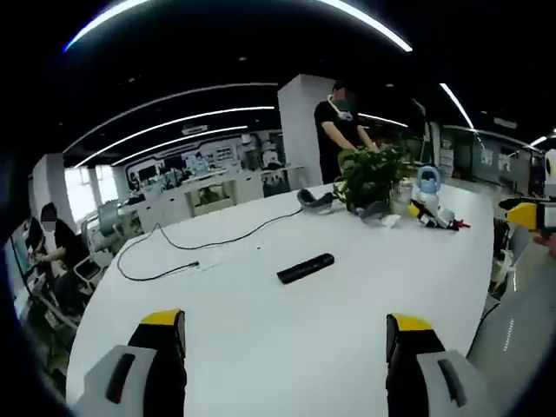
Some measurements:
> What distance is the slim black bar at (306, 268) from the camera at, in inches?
Looks like 17.0 in.
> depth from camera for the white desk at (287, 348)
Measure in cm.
Around 24.4 cm.
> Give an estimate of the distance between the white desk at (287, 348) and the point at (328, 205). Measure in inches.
They're about 24.9 in apart.
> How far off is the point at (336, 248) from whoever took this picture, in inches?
About 20.2 in from the camera.
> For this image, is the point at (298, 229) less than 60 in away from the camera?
Yes
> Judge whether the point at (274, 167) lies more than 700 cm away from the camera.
No
